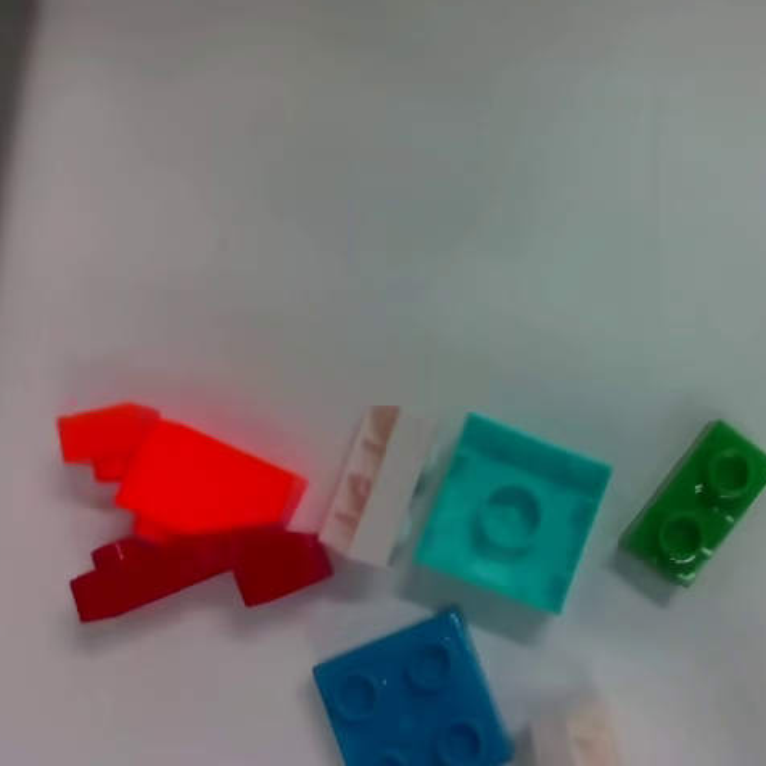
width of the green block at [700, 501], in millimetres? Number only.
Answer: 16
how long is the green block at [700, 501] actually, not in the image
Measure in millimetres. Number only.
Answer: 33
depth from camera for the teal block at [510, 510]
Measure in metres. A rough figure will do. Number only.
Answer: 0.20
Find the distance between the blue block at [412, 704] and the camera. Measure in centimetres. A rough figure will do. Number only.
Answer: 19
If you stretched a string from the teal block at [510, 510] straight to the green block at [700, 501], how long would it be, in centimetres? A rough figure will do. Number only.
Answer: 4
